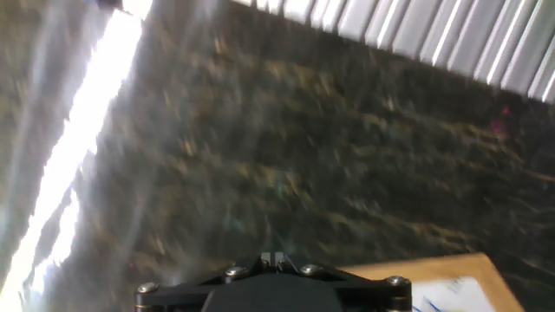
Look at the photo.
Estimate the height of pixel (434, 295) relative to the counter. Its height is 4.9 cm.
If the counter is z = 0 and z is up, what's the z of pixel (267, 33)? It's 0.0 cm up.
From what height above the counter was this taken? It's 55.9 cm up.
